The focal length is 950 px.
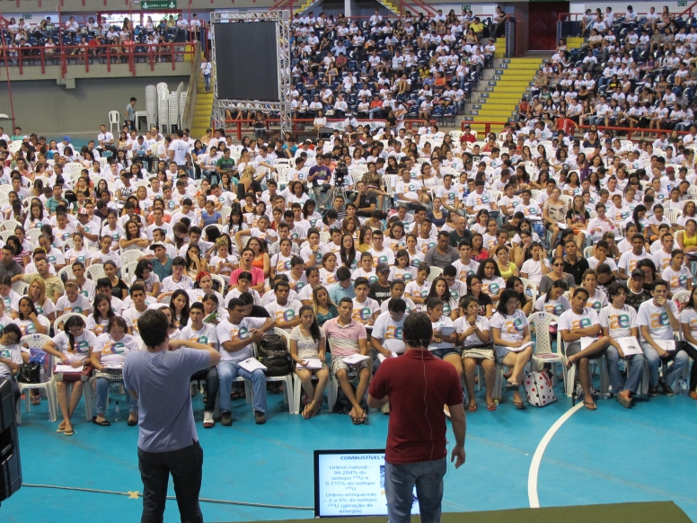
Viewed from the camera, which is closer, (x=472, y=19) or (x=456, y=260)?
(x=456, y=260)

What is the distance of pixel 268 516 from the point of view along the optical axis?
7.74m

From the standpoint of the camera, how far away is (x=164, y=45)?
107ft

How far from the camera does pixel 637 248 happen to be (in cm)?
1264

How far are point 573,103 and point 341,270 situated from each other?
1743 centimetres

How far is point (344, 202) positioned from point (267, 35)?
853 cm

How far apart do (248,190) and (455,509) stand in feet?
36.4

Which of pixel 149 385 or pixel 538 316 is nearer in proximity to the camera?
pixel 149 385

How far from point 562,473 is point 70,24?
30974 mm

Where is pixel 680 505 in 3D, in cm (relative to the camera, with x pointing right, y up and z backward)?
(273, -201, -785)

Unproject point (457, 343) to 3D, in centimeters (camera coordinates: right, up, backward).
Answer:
(118, -89, -1033)

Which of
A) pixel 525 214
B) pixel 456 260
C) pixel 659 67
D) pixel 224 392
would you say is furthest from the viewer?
pixel 659 67

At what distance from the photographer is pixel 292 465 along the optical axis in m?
8.73

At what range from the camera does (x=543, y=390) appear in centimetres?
1016

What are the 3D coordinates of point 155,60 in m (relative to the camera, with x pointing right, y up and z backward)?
(-6.64, 6.91, -32.85)

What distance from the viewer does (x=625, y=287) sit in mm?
10683

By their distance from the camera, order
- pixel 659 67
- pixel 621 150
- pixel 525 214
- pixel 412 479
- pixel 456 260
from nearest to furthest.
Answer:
pixel 412 479 < pixel 456 260 < pixel 525 214 < pixel 621 150 < pixel 659 67

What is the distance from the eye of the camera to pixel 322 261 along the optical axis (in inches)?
511

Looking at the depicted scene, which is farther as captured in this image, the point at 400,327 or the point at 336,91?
the point at 336,91

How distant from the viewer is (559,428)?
31.4ft

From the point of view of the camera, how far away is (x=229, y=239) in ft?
42.5

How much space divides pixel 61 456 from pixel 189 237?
16.4 feet

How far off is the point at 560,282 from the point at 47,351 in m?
5.82
